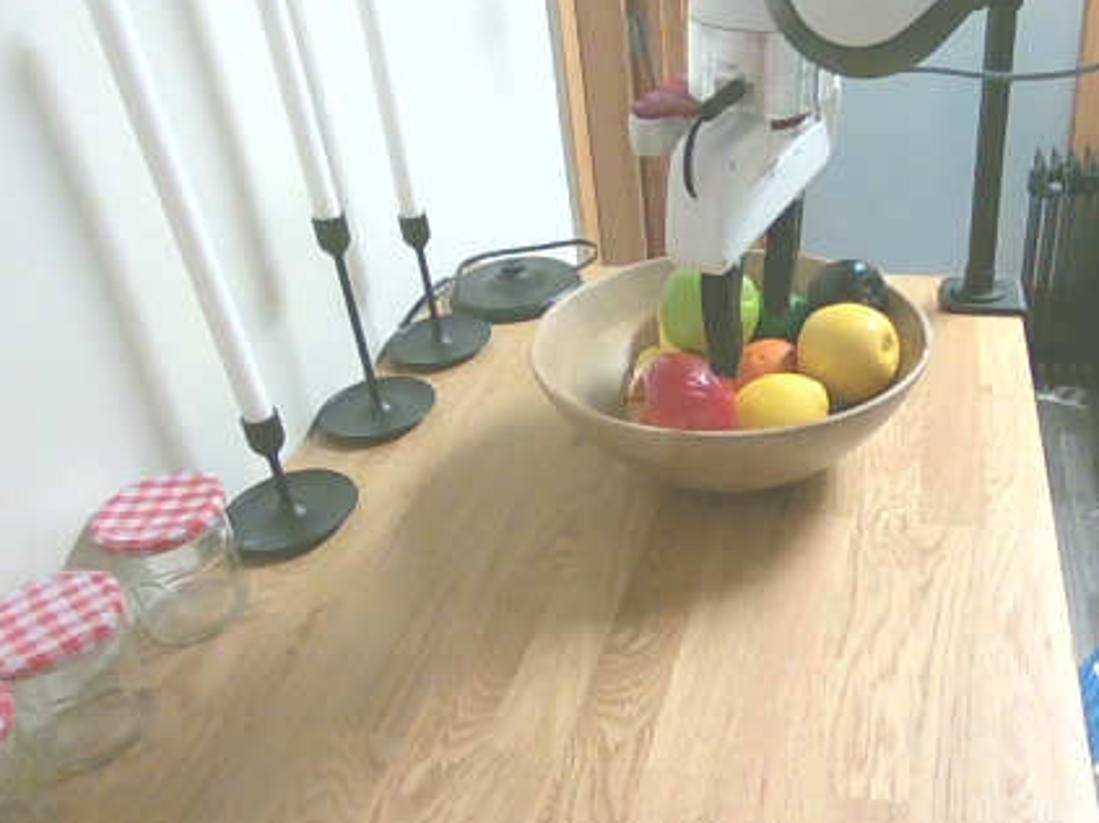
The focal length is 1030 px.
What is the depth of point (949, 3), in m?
0.44
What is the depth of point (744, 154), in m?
0.57
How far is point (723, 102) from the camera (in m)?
0.57
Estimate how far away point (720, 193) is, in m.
0.56
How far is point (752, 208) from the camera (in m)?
0.60
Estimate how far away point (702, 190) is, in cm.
56.2
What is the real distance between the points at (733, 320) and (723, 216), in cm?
9.8
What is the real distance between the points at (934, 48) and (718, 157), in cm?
13.7
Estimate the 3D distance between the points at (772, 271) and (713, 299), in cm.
10.0
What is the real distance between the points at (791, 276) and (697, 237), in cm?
17.0
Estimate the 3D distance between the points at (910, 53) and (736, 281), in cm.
20.4
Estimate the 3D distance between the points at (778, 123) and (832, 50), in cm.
14.1
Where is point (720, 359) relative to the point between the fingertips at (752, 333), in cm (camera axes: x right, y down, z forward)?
-2.3, 1.8, -3.7
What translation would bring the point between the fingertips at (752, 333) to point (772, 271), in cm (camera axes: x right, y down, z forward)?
1.6, -4.5, 1.6
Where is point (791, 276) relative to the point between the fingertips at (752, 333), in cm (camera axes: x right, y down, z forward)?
2.9, -4.1, 1.4
